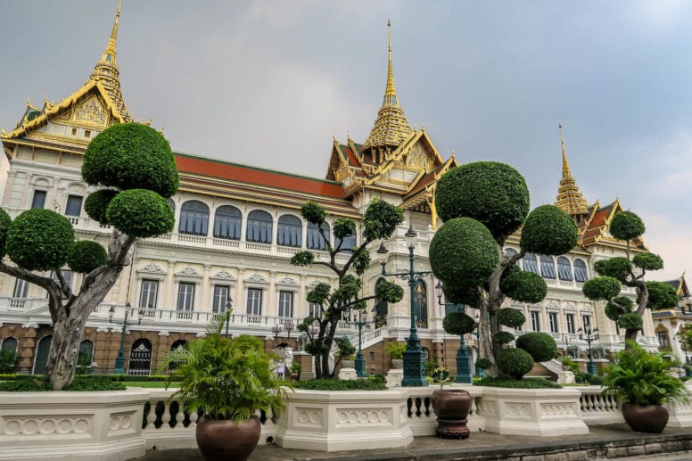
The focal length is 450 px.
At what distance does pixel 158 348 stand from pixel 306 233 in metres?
11.9

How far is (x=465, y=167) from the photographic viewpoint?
11750 mm

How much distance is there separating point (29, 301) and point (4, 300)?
1085 millimetres

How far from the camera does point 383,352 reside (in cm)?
2502

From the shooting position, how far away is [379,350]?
2509 centimetres

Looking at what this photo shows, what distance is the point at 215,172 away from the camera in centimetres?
3266

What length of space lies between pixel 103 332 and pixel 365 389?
20527 millimetres

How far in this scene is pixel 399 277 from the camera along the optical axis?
90.2ft

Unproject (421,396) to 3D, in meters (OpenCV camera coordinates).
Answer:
(1.49, 3.28, 8.88)

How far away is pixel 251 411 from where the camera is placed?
5973 mm

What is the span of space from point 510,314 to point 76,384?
8.86 meters

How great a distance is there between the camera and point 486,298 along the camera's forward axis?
12109 mm

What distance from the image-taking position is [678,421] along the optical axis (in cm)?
1022

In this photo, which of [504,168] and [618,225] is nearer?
[504,168]

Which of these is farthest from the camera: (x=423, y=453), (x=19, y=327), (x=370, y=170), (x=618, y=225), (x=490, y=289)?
(x=370, y=170)

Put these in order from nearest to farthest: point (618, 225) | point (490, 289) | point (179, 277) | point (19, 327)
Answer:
point (490, 289) → point (618, 225) → point (19, 327) → point (179, 277)

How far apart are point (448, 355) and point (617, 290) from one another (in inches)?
514

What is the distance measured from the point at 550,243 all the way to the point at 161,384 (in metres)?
15.6

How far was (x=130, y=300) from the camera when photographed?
25.3 m

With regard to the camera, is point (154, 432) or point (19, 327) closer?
point (154, 432)

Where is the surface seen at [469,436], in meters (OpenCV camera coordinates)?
(2.31, 3.86, 8.40)

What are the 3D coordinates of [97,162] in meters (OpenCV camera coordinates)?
(-4.66, -1.27, 8.42)
